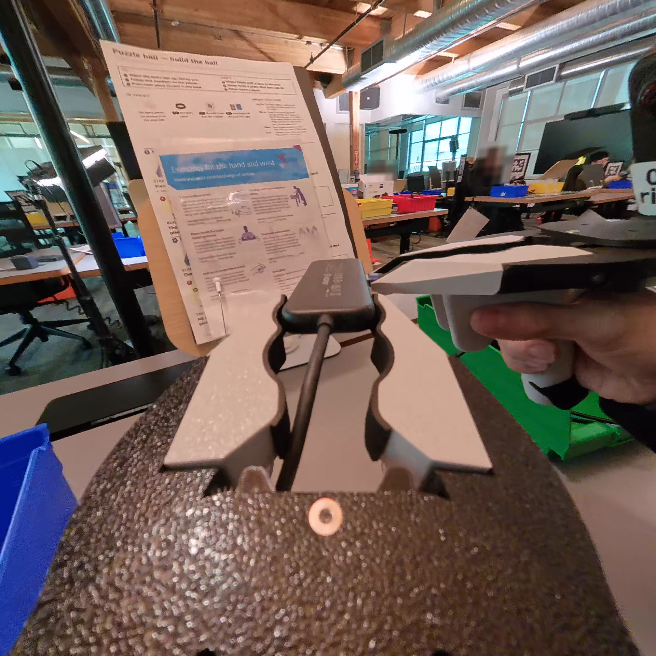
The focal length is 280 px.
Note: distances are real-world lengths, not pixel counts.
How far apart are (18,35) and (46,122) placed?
124 millimetres

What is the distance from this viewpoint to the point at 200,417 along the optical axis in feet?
0.239

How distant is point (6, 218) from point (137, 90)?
2625mm

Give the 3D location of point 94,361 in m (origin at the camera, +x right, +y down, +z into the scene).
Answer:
(-1.607, 0.234, 1.895)

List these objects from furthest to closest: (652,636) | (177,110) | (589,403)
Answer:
1. (177,110)
2. (589,403)
3. (652,636)

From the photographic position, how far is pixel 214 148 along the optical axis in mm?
411

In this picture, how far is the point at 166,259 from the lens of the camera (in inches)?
14.89

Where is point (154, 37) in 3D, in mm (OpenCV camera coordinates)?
(-2811, -4695, 4452)

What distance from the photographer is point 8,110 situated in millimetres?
4414

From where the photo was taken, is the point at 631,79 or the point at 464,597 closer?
the point at 464,597

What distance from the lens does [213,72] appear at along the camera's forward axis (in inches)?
17.02

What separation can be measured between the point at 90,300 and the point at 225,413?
181.7 cm

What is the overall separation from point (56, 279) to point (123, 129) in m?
1.005

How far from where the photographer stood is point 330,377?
47.2cm

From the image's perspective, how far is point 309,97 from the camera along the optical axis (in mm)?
486

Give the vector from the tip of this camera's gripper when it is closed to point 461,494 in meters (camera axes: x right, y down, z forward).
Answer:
(0.028, 0.049, -0.096)

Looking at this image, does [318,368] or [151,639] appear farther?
[318,368]

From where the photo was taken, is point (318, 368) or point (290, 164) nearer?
point (318, 368)

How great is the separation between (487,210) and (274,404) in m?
3.881

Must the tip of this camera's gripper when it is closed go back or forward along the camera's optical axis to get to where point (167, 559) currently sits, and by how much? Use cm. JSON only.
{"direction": "back", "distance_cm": 10.8}

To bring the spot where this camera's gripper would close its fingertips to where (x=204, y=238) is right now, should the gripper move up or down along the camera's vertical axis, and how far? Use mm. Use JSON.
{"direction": "up", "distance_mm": 114}

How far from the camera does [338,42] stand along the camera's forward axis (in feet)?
15.699

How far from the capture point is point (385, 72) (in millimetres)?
4633

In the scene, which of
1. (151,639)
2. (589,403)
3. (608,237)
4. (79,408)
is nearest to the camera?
(151,639)

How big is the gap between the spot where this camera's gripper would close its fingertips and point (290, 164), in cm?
39.4

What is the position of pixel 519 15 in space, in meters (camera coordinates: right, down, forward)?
(3.026, -4.946, 4.357)

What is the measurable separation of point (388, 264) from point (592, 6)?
6621 mm
